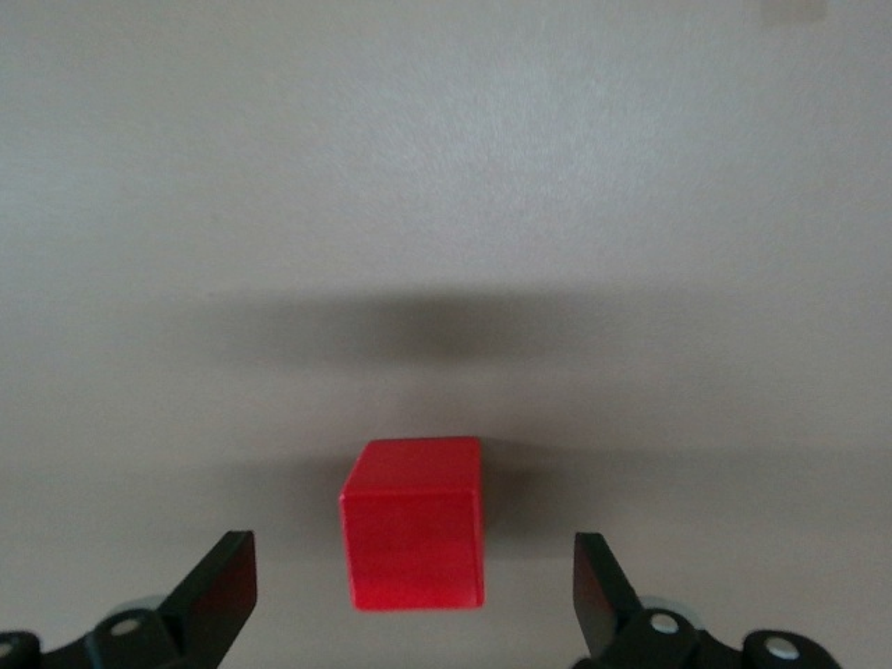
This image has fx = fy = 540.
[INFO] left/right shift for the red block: left by 3 millimetres
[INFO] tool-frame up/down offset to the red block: up by 10 millimetres
